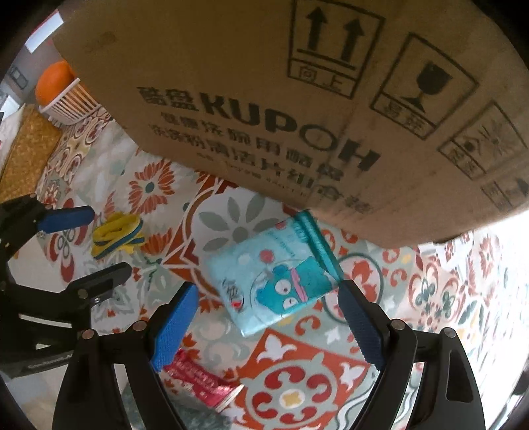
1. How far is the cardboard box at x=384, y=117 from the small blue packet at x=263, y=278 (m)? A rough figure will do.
About 0.10 meters.
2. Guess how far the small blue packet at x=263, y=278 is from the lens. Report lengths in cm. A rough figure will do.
About 11 centimeters.
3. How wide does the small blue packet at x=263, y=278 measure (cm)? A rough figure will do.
About 5 centimeters.
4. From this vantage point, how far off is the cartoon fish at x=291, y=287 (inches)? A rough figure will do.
About 4 inches.
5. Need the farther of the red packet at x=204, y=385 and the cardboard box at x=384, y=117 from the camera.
The red packet.
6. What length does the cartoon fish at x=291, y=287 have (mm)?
About 40 millimeters.
